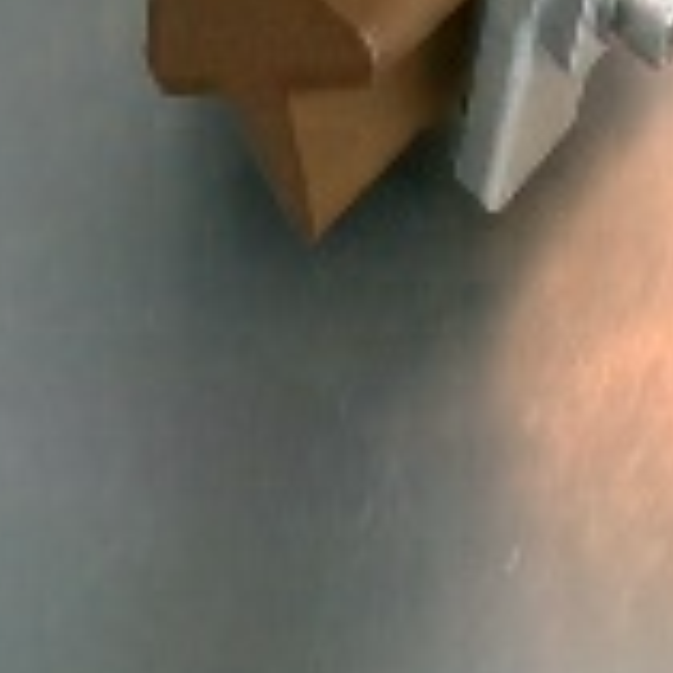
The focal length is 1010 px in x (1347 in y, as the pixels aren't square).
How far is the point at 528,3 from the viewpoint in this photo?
0.11 m

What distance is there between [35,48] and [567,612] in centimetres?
10.7

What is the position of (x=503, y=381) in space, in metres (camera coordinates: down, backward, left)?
(0.004, -0.141, -0.023)

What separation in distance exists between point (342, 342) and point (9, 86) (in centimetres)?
6.6

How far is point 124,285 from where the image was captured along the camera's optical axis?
146 millimetres

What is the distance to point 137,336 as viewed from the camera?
142mm

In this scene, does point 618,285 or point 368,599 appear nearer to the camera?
point 368,599

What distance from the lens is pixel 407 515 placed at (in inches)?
5.22

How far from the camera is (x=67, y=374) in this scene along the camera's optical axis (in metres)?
0.14

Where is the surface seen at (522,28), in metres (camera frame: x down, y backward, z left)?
(-0.027, -0.115, -0.021)

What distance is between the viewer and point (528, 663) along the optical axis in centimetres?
12.5

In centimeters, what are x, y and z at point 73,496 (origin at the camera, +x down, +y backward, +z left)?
(1.5, -13.1, 3.4)

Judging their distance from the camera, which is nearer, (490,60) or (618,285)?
(490,60)

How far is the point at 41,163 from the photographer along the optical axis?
0.508 feet

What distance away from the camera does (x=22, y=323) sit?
0.14 meters

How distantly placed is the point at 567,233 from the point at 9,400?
0.08 meters

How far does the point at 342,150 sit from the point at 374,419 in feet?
0.09

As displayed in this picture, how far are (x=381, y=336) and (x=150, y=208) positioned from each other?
0.04 metres

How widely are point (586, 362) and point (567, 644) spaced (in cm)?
3.1

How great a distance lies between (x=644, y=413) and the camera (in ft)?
0.46
